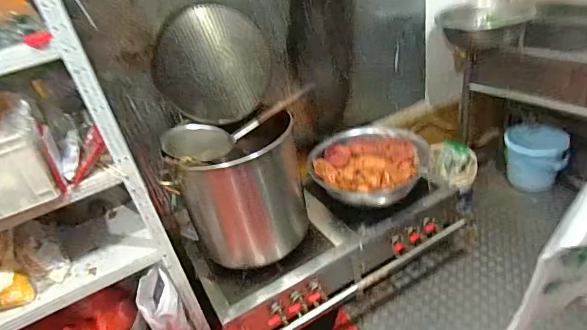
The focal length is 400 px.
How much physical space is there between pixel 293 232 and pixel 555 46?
1.694 metres

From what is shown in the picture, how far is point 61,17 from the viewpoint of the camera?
1031 mm

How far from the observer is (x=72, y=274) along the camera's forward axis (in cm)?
142.0

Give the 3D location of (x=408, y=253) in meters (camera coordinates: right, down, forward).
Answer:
(0.465, 0.358, 1.641)

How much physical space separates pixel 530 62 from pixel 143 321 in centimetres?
196.6

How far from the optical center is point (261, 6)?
5.489 ft

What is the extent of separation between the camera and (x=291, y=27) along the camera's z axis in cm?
175.8

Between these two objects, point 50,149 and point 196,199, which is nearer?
point 50,149

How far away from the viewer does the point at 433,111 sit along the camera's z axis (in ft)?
7.364

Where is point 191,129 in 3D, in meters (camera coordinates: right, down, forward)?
(-0.394, -0.138, 1.563)

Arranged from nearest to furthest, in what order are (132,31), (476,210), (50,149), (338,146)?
(50,149) → (132,31) → (338,146) → (476,210)

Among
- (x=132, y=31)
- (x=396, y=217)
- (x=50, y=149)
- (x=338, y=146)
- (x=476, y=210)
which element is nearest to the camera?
(x=50, y=149)

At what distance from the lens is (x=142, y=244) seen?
4.804ft

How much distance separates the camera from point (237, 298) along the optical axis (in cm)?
152.4

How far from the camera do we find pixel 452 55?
2.015 meters

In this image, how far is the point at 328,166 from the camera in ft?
5.945

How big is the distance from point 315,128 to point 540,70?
103.9cm

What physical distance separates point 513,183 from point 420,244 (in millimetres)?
791

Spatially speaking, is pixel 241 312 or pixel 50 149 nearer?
pixel 50 149

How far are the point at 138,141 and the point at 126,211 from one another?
0.289m

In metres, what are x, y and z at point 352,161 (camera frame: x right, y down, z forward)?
(0.265, -0.015, 1.825)

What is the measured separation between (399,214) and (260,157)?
0.660 metres

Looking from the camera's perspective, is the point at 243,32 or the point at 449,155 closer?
the point at 243,32
